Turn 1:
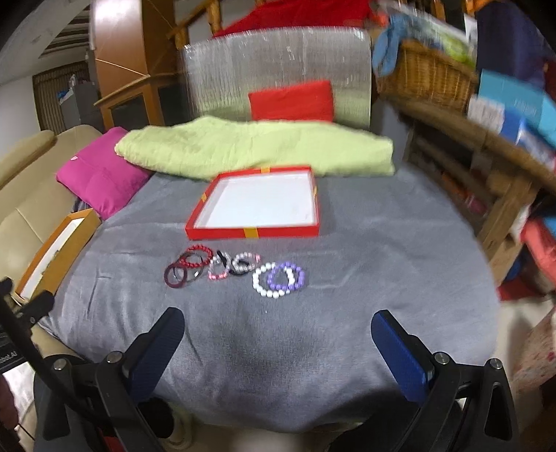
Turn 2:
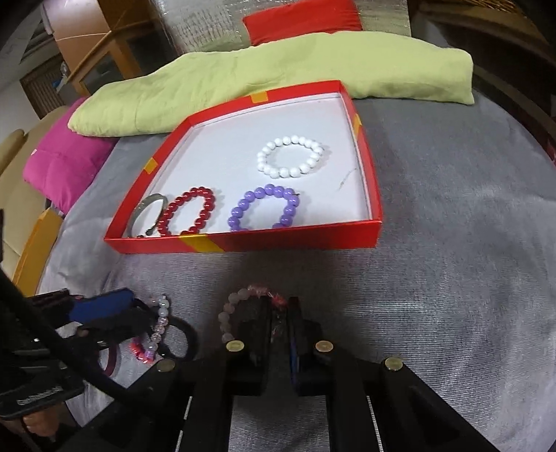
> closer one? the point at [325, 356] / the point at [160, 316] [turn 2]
the point at [325, 356]
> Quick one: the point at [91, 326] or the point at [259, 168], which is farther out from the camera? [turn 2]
The point at [259, 168] lies farther out.
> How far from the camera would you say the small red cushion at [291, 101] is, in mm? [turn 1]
About 980 mm.
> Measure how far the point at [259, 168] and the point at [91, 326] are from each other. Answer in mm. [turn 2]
Just about 194 mm.
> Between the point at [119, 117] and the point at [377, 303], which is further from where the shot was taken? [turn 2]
The farther one is the point at [119, 117].
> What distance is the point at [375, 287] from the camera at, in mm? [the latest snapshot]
I'd say 128 mm.
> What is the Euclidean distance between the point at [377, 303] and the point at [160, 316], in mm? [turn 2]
~158 mm
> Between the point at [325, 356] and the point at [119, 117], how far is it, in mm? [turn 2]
The distance is about 539 mm.
